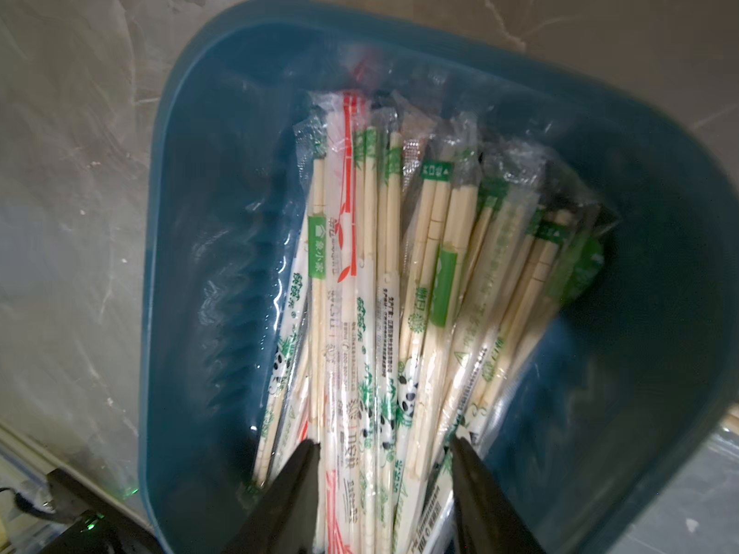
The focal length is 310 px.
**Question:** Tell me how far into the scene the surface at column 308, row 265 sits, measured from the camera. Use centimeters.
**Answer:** It's 15.1 cm away.

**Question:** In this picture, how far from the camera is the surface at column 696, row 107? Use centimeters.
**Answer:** Depth: 10.1 cm.

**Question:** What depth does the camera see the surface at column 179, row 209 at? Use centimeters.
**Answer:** It's about 11.5 cm away.

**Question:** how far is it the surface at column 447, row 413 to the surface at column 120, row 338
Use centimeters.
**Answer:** Estimated: 27.3 cm.

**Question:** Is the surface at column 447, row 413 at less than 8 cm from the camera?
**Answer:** No.

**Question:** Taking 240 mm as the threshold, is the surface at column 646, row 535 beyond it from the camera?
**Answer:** No.

